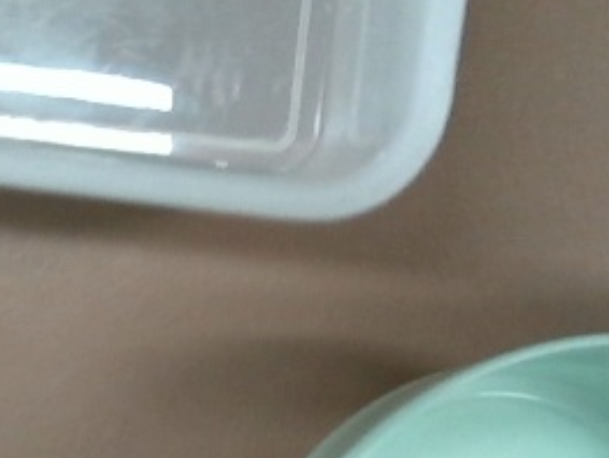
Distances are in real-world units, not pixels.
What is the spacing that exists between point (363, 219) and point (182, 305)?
45 mm

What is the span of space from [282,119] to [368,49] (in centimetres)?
2.4

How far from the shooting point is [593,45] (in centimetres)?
20.3

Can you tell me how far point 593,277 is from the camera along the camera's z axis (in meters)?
0.20

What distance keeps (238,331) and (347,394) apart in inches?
1.12

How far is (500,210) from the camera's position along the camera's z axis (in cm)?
20.3

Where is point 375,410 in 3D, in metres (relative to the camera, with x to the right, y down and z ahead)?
(0.014, 0.036, 0.177)

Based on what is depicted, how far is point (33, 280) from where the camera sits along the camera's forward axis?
0.655 feet

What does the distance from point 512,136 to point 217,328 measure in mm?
78

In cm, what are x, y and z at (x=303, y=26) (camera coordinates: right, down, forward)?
(0.0, -4.3, 20.2)

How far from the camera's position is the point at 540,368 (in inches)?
7.18

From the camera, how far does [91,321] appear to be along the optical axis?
7.87 inches

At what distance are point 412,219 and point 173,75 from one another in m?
0.06

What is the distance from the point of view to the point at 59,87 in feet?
0.66

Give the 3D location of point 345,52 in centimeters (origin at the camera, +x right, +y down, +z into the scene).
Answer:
(0.9, -3.7, 20.2)

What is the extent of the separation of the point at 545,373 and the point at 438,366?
1.04 inches

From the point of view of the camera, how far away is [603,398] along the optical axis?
0.18 m

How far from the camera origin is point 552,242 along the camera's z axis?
0.20 m
